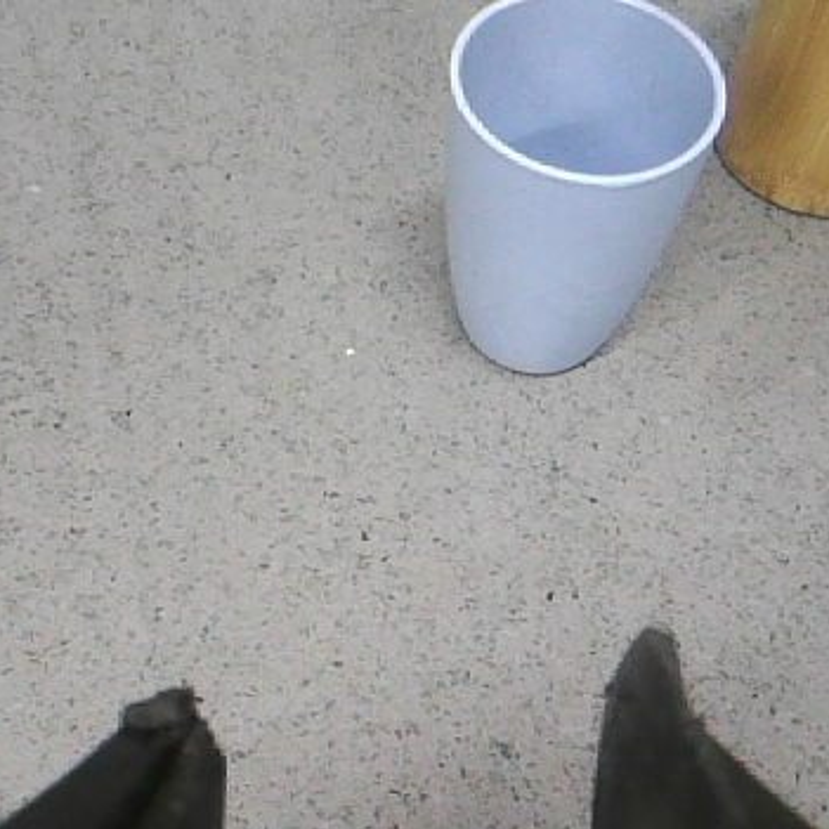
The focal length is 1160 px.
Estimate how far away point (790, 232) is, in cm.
44.8
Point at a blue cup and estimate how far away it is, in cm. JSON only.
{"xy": [586, 100], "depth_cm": 37.1}
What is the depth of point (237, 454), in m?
0.383
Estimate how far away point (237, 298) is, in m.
0.415
